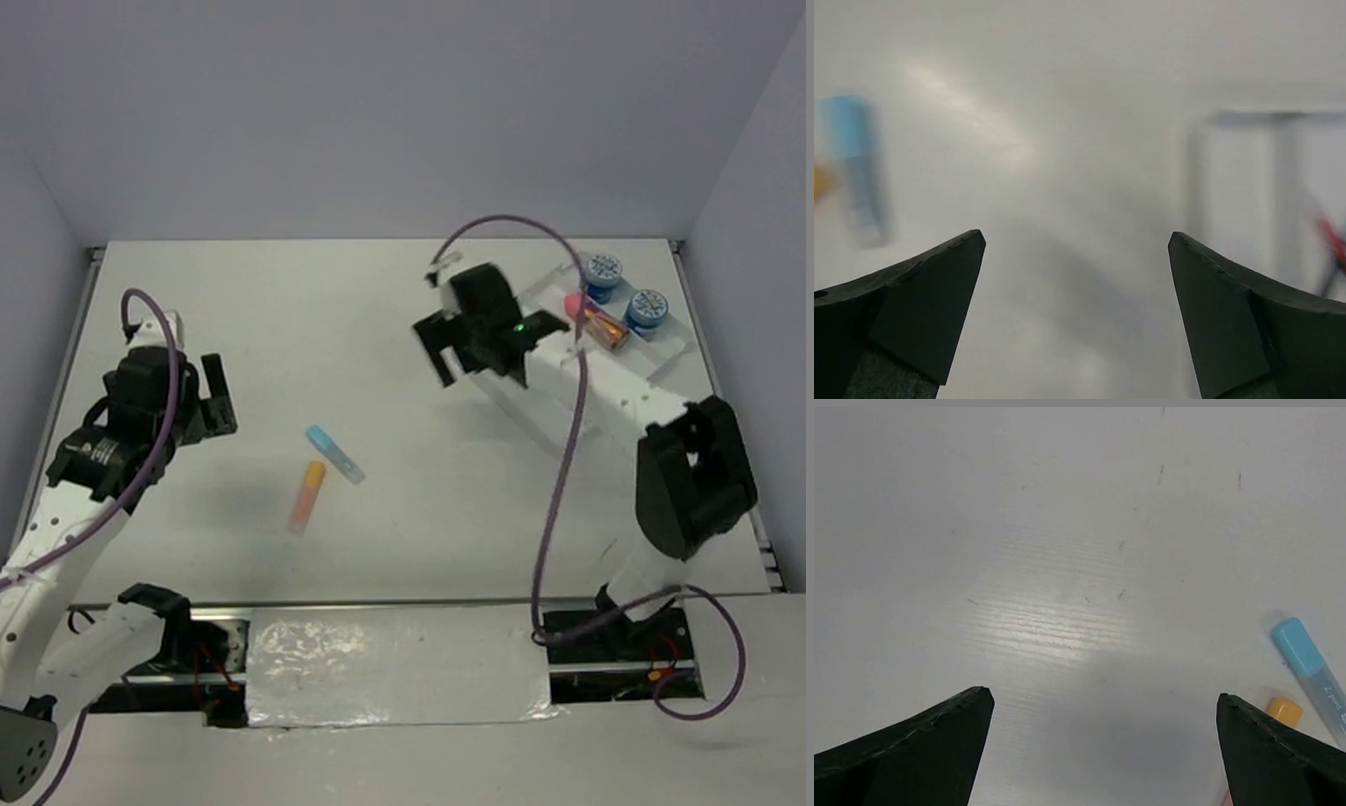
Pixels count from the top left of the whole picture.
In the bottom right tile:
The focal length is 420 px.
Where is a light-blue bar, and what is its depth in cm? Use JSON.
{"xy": [1319, 683], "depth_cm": 32.2}
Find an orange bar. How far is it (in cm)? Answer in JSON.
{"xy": [1283, 709], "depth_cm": 32.1}
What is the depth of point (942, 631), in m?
0.325
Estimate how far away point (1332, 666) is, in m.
0.337
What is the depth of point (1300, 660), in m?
0.320
